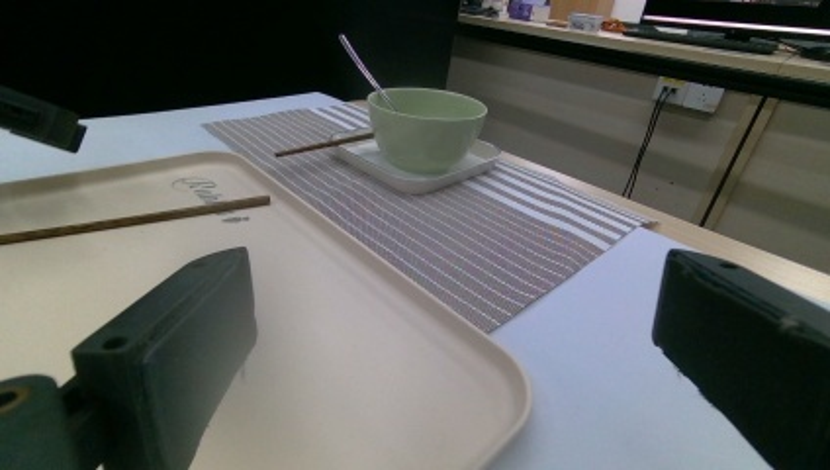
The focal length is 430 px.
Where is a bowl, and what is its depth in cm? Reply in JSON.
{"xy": [427, 132], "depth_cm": 38.8}
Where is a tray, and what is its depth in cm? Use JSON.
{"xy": [378, 386], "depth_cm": 20.8}
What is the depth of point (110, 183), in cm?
36.1
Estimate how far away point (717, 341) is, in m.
0.074
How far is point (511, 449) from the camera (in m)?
0.188
